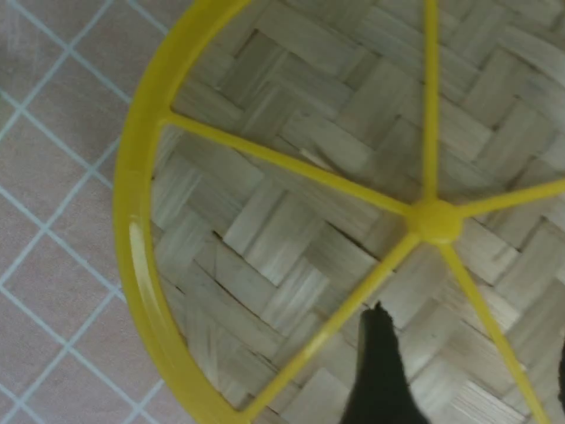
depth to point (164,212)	8.1 inches
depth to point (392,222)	7.9 inches
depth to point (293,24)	8.3 inches
